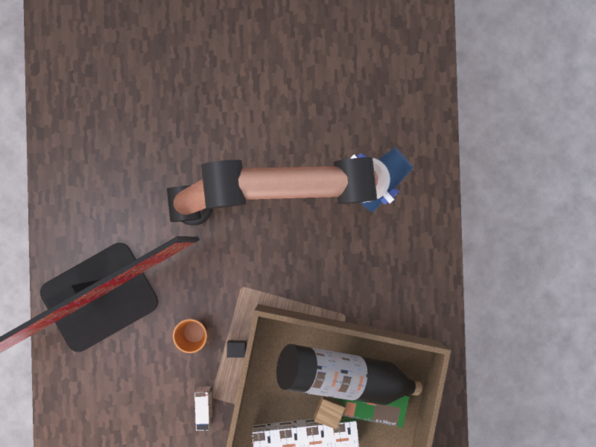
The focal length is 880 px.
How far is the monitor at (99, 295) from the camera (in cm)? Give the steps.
True size ≈ 16.9 cm
Endpoints: (81, 263), (119, 330)
Size in pixels = √((119 − 81)² + (330 − 263)²) = 77 px
Depth = focal length × true size ÷ size in pixels = 880 × 16.9 ÷ 77 = 193.1 cm
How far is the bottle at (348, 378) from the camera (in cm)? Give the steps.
True size ≈ 8.5 cm
Endpoints: (345, 398), (352, 355)
Size in pixels = √((352 − 345)² + (398 − 355)²) = 44 px
Depth = focal length × true size ÷ size in pixels = 880 × 8.5 ÷ 44 = 170.0 cm
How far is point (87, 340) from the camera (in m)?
1.919
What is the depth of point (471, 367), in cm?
271.4
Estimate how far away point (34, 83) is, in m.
1.939
